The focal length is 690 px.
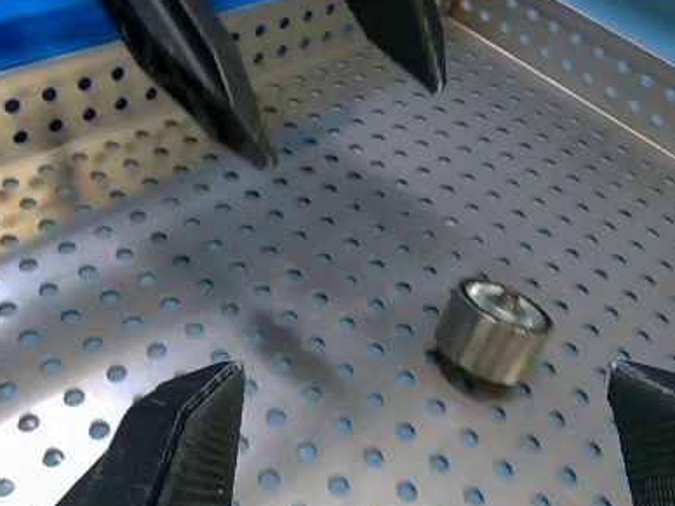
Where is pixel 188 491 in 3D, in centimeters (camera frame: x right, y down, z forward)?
(-1.7, 2.7, 7.4)

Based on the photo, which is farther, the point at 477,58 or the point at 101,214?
the point at 477,58

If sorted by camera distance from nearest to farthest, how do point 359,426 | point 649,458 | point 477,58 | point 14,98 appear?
point 649,458
point 359,426
point 14,98
point 477,58

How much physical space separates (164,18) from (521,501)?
0.568ft

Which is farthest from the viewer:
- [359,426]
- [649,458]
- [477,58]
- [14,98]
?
[477,58]

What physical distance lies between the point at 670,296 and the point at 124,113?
0.249 metres

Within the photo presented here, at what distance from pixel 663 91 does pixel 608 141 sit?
0.127 ft

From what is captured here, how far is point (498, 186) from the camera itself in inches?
12.70

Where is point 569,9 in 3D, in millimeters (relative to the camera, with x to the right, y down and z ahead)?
(127, -133, 381)

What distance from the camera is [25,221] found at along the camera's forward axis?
0.261m

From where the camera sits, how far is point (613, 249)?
0.995 feet

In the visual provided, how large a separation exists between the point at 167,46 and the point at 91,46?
126 millimetres

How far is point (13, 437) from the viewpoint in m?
0.199

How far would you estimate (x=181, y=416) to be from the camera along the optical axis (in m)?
0.080

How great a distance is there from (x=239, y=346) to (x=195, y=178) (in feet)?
0.294

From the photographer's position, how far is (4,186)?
275 millimetres

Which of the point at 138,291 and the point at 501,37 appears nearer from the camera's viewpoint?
the point at 138,291

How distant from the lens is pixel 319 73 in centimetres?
36.6

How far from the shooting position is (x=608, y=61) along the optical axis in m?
0.378

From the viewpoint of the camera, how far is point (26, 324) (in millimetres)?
228

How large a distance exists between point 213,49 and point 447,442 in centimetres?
13.9

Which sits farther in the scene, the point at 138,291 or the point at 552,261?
the point at 552,261

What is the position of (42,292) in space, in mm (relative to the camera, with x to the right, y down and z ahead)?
(-104, 14, 240)
